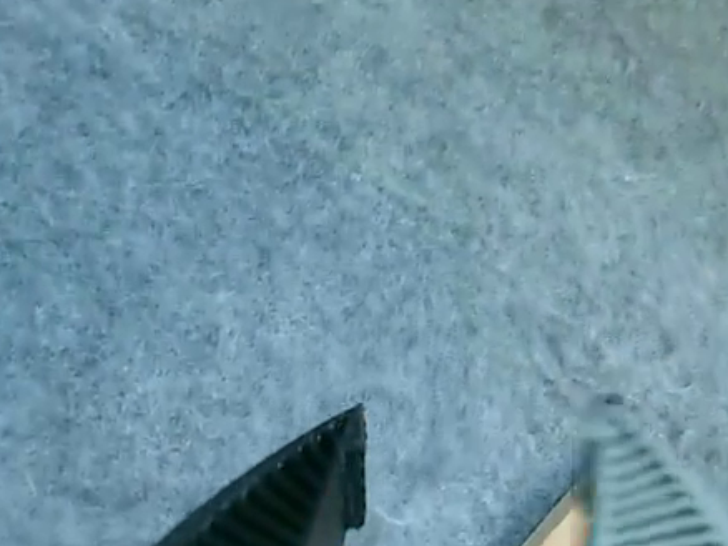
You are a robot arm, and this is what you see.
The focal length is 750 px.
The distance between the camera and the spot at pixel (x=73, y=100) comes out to 18.1 centimetres.
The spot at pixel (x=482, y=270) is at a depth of 20.3 centimetres.
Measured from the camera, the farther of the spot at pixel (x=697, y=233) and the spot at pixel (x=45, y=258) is the spot at pixel (x=697, y=233).
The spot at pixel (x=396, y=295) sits 19.4 centimetres from the camera.
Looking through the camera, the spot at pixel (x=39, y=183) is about 17.4 centimetres away.
